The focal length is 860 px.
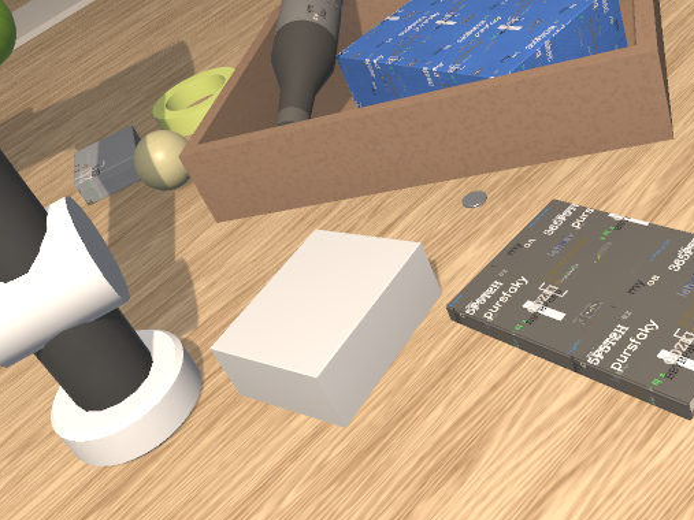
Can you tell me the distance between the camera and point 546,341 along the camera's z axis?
503 mm

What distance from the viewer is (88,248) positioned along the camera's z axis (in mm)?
521

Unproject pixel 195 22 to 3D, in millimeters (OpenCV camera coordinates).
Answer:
(-228, -357, 1290)

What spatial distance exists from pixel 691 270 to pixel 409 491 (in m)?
0.211

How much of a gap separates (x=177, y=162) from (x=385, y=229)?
0.263m

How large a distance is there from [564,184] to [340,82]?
357 millimetres

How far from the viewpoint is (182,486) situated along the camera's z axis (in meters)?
0.544

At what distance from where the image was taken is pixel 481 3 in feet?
2.569

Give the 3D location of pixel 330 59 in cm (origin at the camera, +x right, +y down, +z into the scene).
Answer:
(-1.5, -18.4, 78.7)

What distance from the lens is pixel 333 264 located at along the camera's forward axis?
583mm

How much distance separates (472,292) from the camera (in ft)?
1.841

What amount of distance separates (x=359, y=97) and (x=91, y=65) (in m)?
0.646

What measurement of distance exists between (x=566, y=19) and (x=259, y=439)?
41.6 cm

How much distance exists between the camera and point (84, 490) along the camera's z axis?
577mm

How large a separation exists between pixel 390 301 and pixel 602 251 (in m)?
0.140

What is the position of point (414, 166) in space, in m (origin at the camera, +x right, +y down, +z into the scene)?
(0.055, -0.077, 0.698)

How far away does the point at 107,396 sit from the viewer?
57.1 cm

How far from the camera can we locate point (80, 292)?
519 mm
